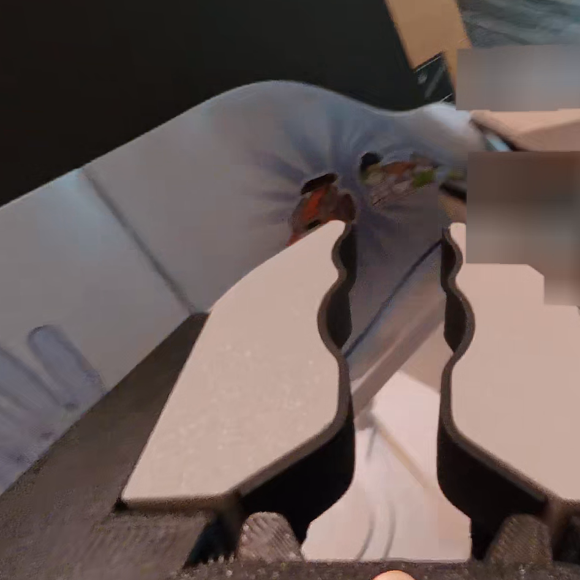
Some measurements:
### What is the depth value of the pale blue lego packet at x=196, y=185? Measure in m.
0.16 metres

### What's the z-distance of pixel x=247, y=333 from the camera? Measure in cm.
9 centimetres

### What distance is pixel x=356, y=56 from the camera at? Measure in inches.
7 inches

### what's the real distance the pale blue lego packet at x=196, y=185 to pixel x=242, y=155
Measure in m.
0.02 metres

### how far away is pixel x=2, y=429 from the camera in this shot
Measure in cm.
15 centimetres

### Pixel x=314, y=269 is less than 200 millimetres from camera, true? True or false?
True

